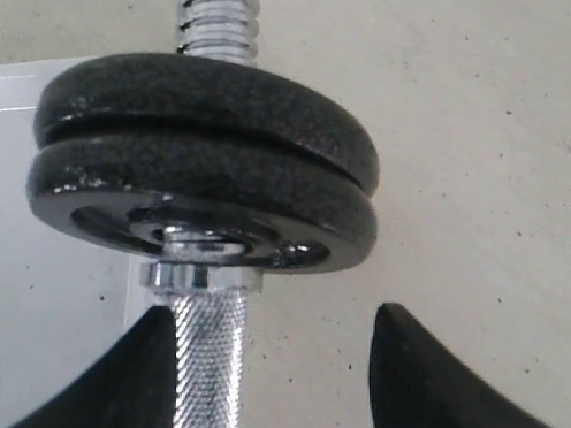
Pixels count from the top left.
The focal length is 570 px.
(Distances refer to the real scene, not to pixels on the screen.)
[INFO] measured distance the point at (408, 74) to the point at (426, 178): 1.4 in.
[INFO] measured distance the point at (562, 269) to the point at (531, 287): 0.4 in.
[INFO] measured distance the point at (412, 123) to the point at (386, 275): 2.0 in.
